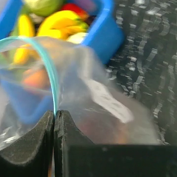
dist the surface at 142,47 to the blue bin near 105,28?
(A) 27.9 cm
(B) 16.6 cm
(C) 9.8 cm
(D) 5.8 cm
(C)

So how far away from us is the blue bin near 105,28 in this picture?
(A) 20.1 cm
(B) 42.3 cm
(B)

What distance separates the surface at 41,126 from the camera?
(A) 20.5 cm
(B) 6.1 cm
(C) 37.4 cm
(D) 11.2 cm
(D)

